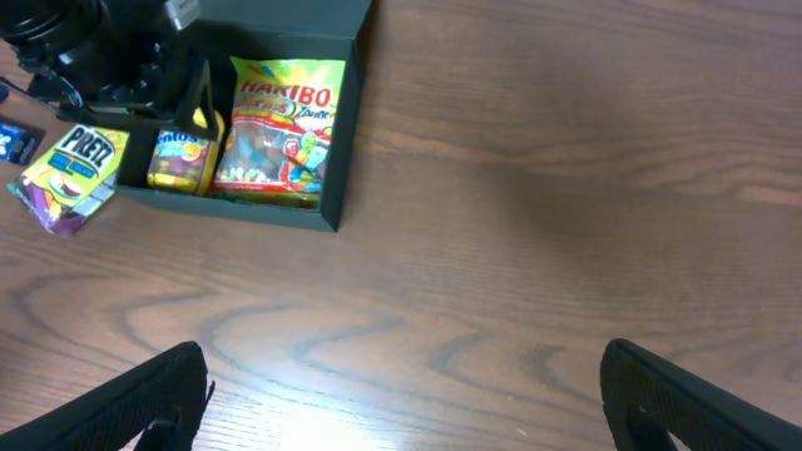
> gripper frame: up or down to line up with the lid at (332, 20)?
up
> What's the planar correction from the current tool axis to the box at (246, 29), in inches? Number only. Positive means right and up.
-6.0, 3.2
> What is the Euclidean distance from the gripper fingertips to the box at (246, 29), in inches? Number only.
16.2
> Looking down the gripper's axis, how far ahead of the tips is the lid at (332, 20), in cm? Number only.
38.9
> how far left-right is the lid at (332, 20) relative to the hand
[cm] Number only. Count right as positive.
-6.8
